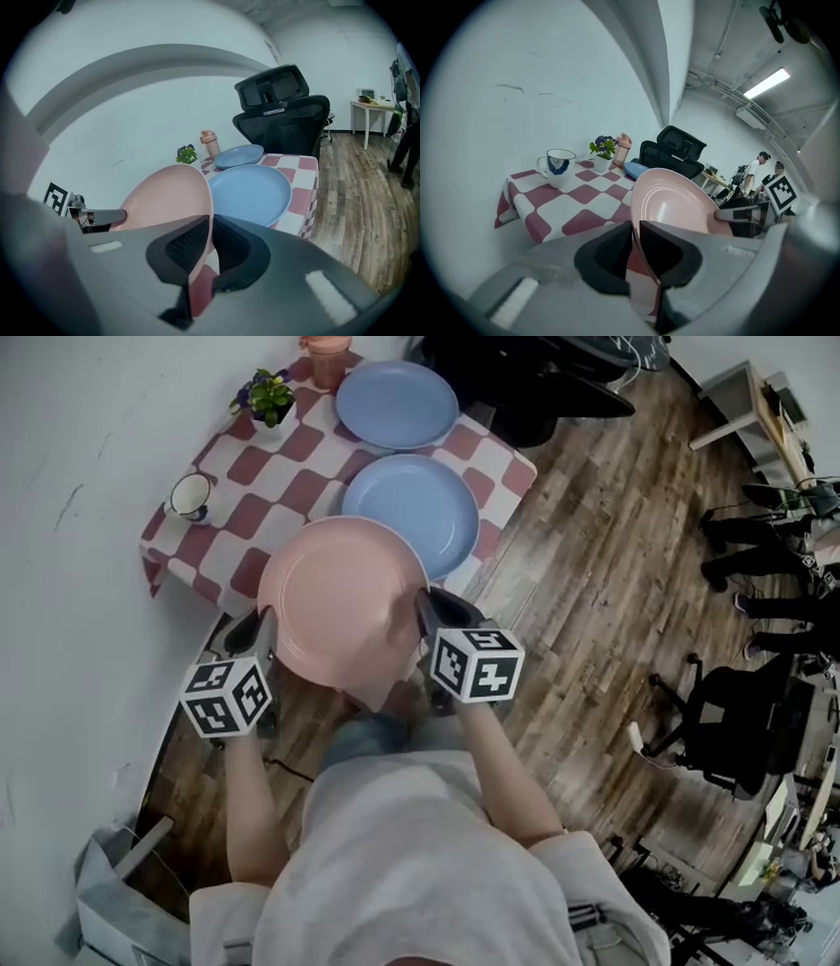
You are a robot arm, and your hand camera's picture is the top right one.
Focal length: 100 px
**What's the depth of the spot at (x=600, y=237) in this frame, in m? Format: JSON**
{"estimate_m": 0.067}

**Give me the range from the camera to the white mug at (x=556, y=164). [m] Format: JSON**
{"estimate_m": 0.200}

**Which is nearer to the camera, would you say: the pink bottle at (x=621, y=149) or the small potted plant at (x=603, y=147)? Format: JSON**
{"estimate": "small potted plant"}

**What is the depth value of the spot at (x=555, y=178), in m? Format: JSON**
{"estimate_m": 0.214}

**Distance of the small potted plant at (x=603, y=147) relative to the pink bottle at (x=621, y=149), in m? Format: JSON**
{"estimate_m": 0.175}

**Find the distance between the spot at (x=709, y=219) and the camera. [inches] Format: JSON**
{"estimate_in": 6.8}

